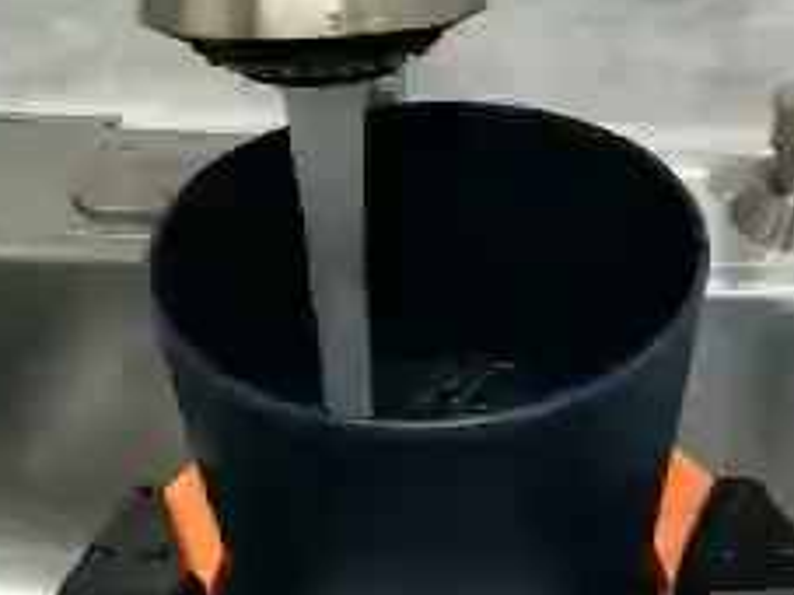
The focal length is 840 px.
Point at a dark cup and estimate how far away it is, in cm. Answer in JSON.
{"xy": [498, 253], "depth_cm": 16.6}
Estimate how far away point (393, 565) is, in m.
0.10
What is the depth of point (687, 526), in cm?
14.0
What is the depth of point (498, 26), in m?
0.40
